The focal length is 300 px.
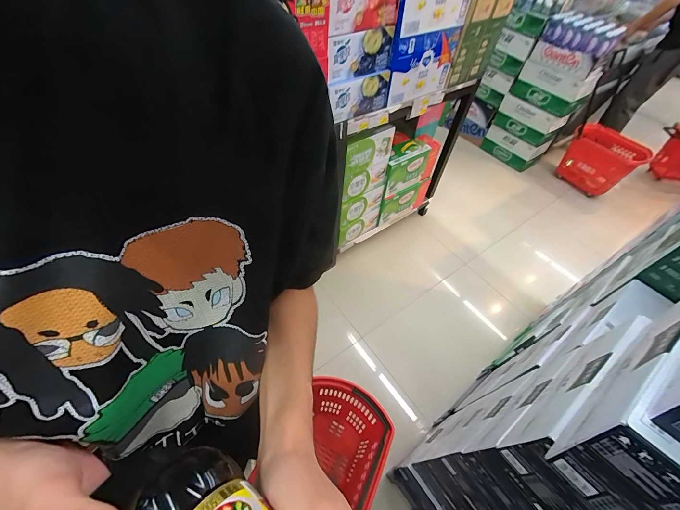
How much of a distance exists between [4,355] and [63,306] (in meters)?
0.042

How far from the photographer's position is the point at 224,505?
0.522ft

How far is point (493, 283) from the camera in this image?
1.560 metres

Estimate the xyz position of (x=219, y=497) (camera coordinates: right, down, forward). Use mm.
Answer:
(-67, 134, 163)

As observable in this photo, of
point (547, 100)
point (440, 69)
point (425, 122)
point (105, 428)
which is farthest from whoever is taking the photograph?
point (547, 100)

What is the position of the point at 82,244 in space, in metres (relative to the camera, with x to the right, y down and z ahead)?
(-0.147, -0.006, 0.169)

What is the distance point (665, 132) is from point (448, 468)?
241.4 cm

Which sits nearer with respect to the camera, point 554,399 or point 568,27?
point 554,399

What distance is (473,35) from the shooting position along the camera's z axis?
102.1 centimetres

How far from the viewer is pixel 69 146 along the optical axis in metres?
0.153

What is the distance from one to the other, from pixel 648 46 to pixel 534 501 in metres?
2.267

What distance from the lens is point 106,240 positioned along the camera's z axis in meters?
0.177

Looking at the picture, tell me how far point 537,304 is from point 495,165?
41.02 inches

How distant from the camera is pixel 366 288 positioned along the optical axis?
1937mm

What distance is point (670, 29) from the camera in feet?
4.723

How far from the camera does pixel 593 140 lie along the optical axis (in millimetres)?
1802

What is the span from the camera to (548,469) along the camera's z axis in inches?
15.43

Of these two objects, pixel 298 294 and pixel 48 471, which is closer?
pixel 48 471

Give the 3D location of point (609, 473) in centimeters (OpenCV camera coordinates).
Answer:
(25.3, 20.5, 27.7)

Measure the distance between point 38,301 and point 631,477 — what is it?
474 millimetres

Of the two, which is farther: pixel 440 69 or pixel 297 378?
pixel 440 69

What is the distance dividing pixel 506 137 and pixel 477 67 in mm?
971

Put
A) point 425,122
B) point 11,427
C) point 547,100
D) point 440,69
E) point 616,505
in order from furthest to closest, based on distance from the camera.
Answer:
point 547,100
point 425,122
point 440,69
point 616,505
point 11,427
